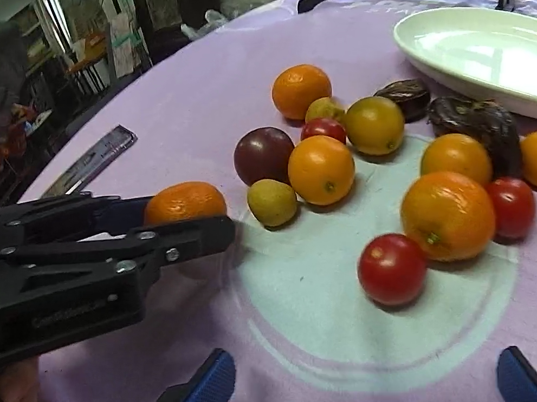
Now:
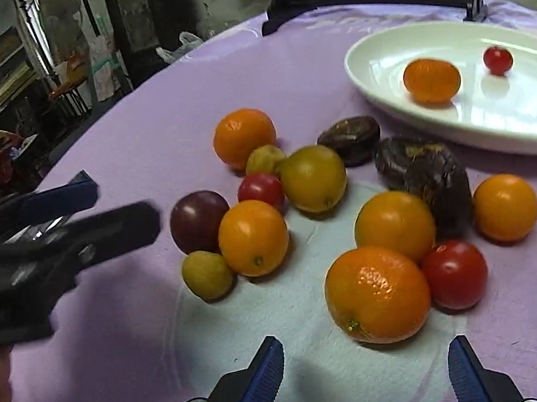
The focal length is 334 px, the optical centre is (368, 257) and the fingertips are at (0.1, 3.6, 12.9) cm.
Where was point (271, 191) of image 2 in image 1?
[335, 133]
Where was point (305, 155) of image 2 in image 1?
[368, 104]
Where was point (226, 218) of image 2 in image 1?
[295, 151]
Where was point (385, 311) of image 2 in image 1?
[462, 224]
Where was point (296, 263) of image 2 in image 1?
[359, 197]
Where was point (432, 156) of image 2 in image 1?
[489, 109]
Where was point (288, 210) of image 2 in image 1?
[348, 153]
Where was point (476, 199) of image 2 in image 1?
[523, 149]
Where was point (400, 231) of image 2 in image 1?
[464, 166]
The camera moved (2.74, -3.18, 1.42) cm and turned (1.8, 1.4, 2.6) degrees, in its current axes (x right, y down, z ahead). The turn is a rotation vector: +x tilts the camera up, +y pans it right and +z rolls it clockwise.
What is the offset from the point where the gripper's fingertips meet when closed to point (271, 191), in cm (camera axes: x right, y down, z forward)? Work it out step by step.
Same point in image 1: (335, 133)
Lens distortion: small
Corrected for the turn = (335, 133) rotated by (-1.8, -1.4, -2.6) degrees = (322, 146)
Parallax in x = 322 − 271 = 51 px
Pixels from centre = 322 − 368 = -46 px
Depth = (focal length × move right − pixels from centre × move ahead) ÷ parallax = (334 × 2.74 − (-46) × 1.42) ÷ 51 = (915.16 − (-65.32)) ÷ 51 = 980.48 ÷ 51 = 19.2 cm
Right of the camera ≈ -5.8 cm
Down from the camera ≈ -4.0 cm
Offset = (right, down, depth) − fingertips = (-5.8, -4.0, 19.2) − (0.1, 3.6, 12.9) = (-5.9, -7.6, 6.3) cm
Between the fingers? no
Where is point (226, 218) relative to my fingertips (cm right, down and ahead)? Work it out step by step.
Same point in image 1: (295, 151)
Lens distortion: too large to triangulate
Estimated depth ≈ 16.0 cm
Right of the camera ≈ -7.3 cm
Down from the camera ≈ -2.0 cm
Offset = (right, down, depth) − fingertips = (-7.3, -2.0, 16.0) − (0.1, 3.6, 12.9) = (-7.4, -5.6, 3.1) cm
Between the fingers? no
